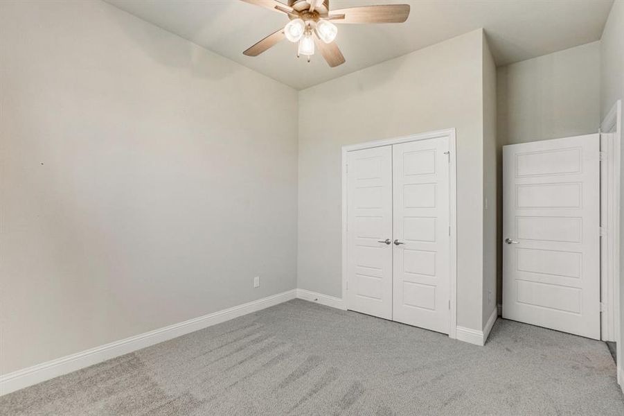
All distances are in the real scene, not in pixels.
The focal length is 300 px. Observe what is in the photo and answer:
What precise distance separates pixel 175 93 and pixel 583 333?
16.1 feet

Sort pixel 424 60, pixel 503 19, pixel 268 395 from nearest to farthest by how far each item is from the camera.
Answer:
1. pixel 268 395
2. pixel 503 19
3. pixel 424 60

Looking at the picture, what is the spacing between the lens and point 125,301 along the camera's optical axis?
2.77m

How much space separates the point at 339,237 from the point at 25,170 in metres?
3.20

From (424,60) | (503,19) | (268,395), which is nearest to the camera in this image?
(268,395)

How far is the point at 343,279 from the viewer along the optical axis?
13.3ft

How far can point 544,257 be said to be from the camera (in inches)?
134

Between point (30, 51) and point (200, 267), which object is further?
point (200, 267)

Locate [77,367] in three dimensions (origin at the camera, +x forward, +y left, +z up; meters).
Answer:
(2.47, 1.92, -1.31)

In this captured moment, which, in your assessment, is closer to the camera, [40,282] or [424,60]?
[40,282]

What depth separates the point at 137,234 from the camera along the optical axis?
286 cm

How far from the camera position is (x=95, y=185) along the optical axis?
2602 mm

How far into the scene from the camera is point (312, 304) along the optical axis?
13.9 ft

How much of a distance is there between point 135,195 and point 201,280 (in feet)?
3.78

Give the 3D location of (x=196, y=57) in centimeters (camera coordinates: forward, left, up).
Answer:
(331, 127, 164)

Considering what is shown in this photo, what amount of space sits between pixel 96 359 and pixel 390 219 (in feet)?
10.5

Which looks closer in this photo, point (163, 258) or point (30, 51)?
point (30, 51)

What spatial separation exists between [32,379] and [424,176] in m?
3.89

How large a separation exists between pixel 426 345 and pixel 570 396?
1077 millimetres

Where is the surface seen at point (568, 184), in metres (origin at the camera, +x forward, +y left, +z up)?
(3.25, -2.76, 0.25)

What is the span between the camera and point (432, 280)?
332 cm

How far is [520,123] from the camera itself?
372 cm

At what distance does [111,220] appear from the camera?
106 inches
